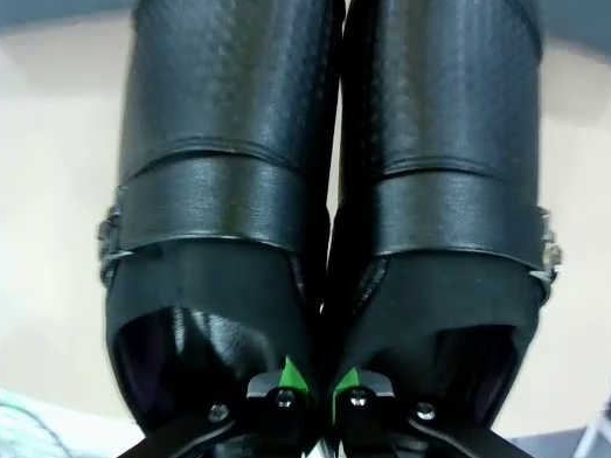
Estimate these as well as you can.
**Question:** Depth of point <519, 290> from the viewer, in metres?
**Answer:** approx. 0.097 metres

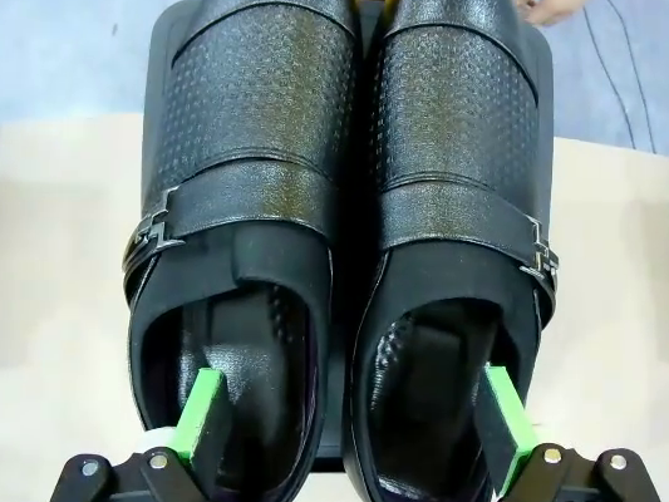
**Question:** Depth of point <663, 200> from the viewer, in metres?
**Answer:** approx. 0.322 metres

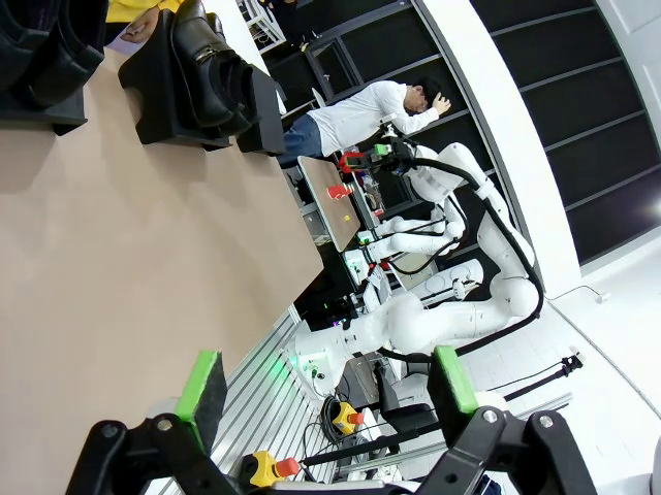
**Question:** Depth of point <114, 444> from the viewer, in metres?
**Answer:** approx. 0.083 metres

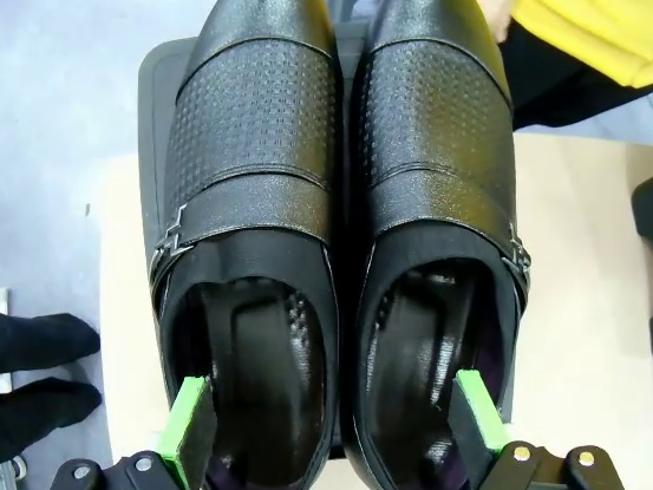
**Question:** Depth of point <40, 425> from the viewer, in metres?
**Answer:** approx. 0.832 metres

